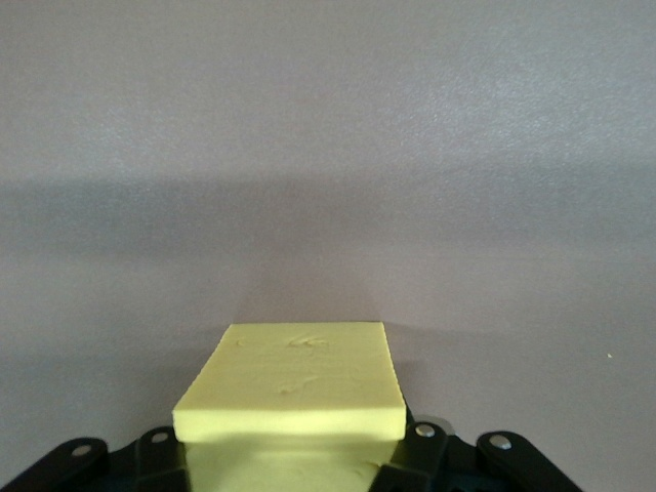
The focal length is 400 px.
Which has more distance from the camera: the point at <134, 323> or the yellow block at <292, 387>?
point at <134, 323>
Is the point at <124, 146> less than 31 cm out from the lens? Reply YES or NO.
YES
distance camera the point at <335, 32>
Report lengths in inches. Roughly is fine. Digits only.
5
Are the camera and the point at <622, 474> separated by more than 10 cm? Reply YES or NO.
YES
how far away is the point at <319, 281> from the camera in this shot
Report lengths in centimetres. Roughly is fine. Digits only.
16
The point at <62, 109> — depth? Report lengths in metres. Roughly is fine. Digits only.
0.15
